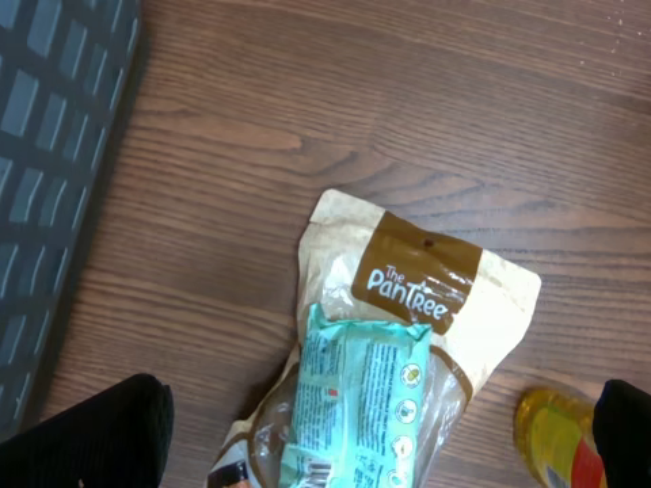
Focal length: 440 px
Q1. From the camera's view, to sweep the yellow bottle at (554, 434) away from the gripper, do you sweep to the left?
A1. No.

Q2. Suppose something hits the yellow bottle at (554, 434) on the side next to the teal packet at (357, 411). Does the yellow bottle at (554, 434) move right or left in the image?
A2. Right.

